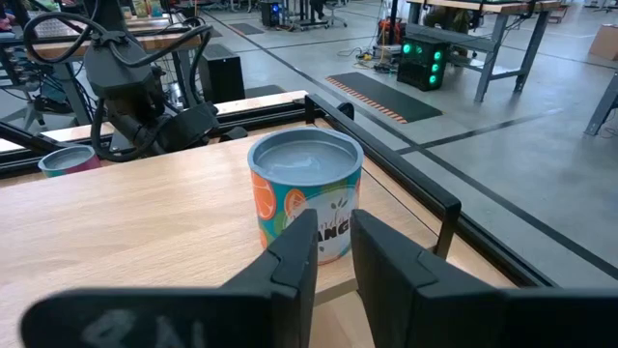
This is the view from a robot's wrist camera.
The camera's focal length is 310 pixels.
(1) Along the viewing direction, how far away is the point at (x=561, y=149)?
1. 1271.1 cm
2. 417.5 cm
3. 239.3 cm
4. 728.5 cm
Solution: 3. 239.3 cm
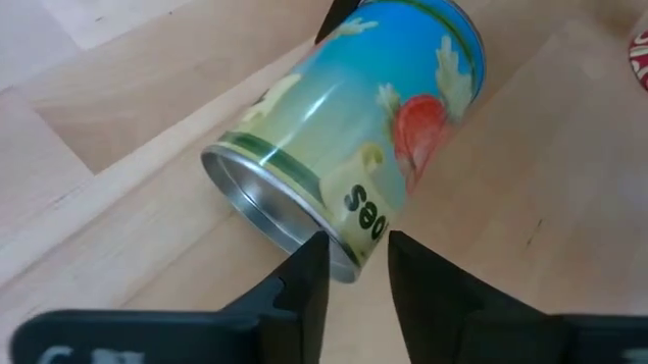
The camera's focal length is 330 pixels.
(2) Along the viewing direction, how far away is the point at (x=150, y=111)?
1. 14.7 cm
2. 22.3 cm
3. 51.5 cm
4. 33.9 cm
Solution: 1. 14.7 cm
